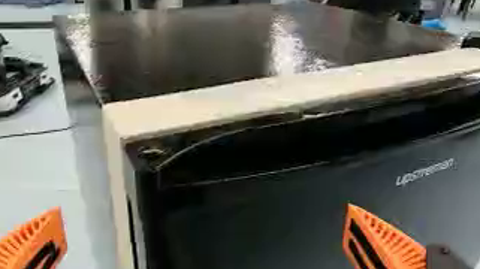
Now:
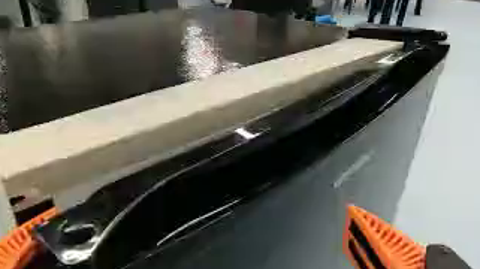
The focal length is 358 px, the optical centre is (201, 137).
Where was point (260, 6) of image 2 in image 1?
[361, 5]
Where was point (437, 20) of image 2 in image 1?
out of view
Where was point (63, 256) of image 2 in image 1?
moved
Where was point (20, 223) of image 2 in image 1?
moved
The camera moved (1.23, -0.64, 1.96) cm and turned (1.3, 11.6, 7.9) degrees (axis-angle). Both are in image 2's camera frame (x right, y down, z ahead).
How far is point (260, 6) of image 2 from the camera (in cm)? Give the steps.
In image 1: (361, 5)
Lens distortion: small
With the camera's turn undone = (361, 5) rotated by (-1.3, -11.6, -7.9) degrees = (262, 7)
Shift in x = 262 - 260 = 2 px, too small to triangulate
Depth ≈ 194.0 cm
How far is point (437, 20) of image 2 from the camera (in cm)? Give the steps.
In image 1: out of view, so can't triangulate
Depth ≈ 474.9 cm
